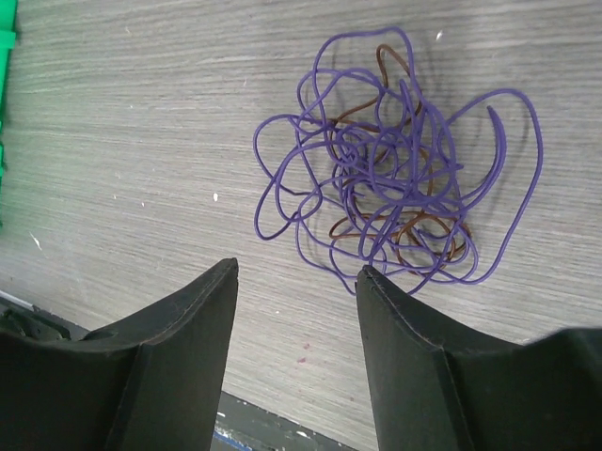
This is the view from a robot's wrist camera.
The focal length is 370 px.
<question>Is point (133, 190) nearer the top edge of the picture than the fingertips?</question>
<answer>yes</answer>
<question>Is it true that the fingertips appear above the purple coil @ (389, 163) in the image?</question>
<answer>no</answer>
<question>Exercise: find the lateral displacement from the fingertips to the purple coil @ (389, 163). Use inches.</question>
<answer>2.0 in to the right</answer>
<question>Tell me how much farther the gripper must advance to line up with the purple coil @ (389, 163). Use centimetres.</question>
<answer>about 7.3 cm</answer>
